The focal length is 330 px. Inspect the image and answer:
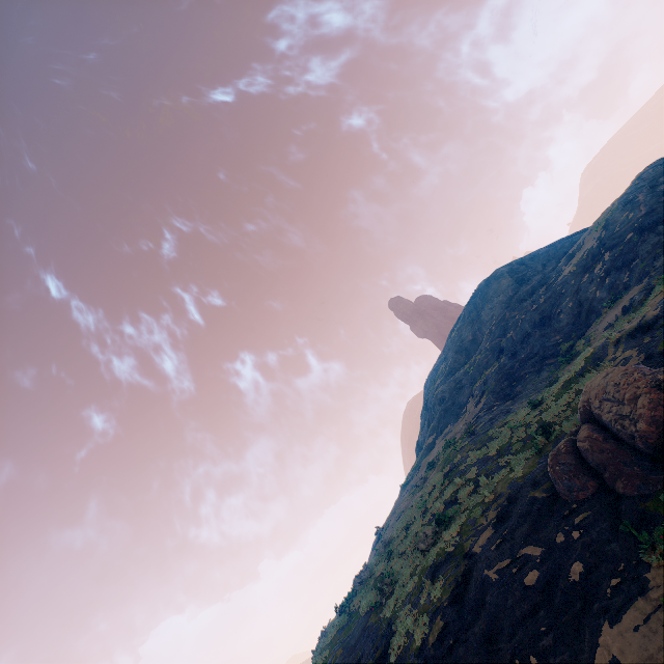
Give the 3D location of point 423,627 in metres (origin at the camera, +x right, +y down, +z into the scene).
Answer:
(2.79, 8.97, 10.09)

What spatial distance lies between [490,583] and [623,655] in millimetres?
3628

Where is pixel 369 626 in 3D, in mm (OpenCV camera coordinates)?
(1546, 12009, 13555)

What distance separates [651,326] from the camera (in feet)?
43.9

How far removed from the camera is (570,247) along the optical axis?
123 feet

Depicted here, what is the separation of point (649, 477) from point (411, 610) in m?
8.55

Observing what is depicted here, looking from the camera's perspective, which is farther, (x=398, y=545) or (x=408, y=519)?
(x=408, y=519)

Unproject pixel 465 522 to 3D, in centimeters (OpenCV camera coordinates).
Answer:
(506, 722, 1259)

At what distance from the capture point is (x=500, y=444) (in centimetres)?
1697

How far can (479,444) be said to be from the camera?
63.3ft

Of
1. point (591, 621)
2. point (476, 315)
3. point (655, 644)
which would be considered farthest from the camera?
point (476, 315)

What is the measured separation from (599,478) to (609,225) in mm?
26194

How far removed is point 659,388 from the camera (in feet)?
27.7

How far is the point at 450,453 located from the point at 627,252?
1834 cm

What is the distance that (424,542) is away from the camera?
14086 mm

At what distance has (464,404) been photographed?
33562 mm

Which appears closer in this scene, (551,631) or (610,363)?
(551,631)

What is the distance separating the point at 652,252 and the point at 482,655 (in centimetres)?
2419

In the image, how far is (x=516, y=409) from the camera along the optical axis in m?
21.7

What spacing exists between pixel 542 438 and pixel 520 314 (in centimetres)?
2336

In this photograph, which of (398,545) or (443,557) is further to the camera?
(398,545)

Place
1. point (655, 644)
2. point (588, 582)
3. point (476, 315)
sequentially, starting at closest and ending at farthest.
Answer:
point (655, 644) → point (588, 582) → point (476, 315)

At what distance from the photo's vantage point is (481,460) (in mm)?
17125
